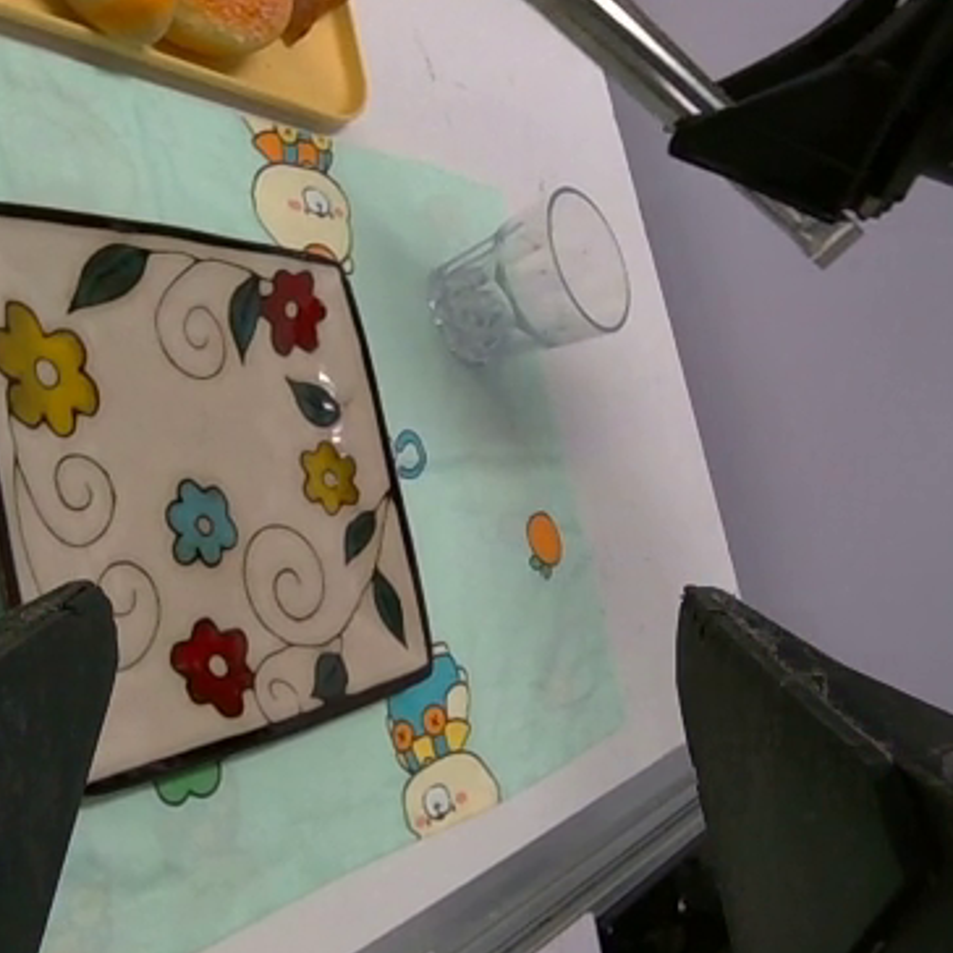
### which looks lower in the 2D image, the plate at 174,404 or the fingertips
In the 2D image, the fingertips appear lower than the plate at 174,404.

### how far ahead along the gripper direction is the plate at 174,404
21.1 cm from the fingertips.

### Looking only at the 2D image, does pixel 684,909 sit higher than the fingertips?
No.

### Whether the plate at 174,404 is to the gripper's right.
No

